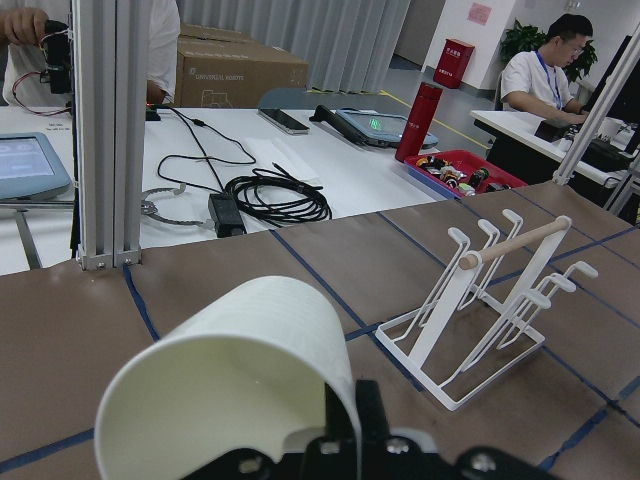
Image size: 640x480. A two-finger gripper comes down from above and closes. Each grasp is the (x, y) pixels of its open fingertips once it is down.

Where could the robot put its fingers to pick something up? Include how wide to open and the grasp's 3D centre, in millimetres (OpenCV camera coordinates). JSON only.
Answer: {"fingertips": [[499, 310], [530, 310]], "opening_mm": 43, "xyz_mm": [204, 72, 491]}

